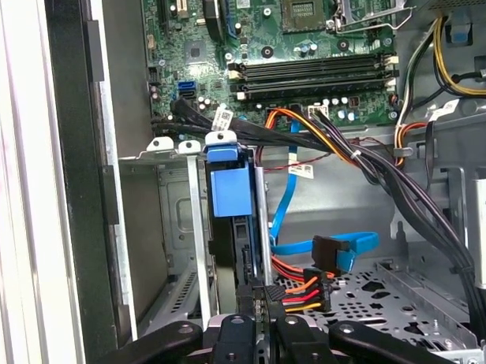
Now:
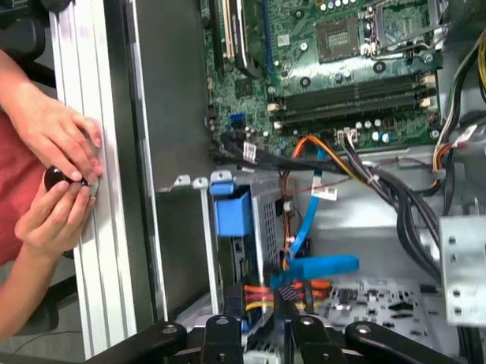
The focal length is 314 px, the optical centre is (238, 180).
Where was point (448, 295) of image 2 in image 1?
[483, 261]
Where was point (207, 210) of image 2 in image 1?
[196, 184]
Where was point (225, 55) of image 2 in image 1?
[173, 8]
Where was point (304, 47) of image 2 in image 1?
[267, 13]
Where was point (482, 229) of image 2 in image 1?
out of view
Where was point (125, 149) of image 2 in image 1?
[71, 93]
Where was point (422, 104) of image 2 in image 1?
[388, 84]
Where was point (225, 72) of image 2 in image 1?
[170, 30]
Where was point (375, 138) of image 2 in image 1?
[342, 116]
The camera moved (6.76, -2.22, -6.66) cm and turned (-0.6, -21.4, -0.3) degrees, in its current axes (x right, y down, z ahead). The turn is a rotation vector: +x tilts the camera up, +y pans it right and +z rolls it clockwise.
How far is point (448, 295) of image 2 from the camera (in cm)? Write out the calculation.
Same point in image 1: (483, 261)
Lens distortion: small
With the camera's turn undone = (483, 261) rotated by (0.6, 21.4, 0.3) degrees = (765, 303)
Shift in x = 765 - 448 = 317 px
Pixels from centre = 765 - 238 = 527 px
Depth = (focal length · move right - pixels from centre · move ahead) / shift = (314 · 6.76 - 527 · (-6.66)) / 317 = (2122.64 - (-3509.82)) / 317 = 5632.46 / 317 = 17.8 cm
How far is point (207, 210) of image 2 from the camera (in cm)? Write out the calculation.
Same point in image 1: (196, 184)
Lens distortion: small
With the camera's turn undone = (196, 184) rotated by (0.6, 21.4, 0.3) degrees = (315, 181)
Shift in x = 315 - 207 = 108 px
Pixels from centre = 315 - 238 = 77 px
Depth = (focal length · move right - pixels from centre · move ahead) / shift = (314 · 6.76 - 77 · (-6.66)) / 108 = (2122.64 - (-512.82)) / 108 = 2635.46 / 108 = 24.4 cm
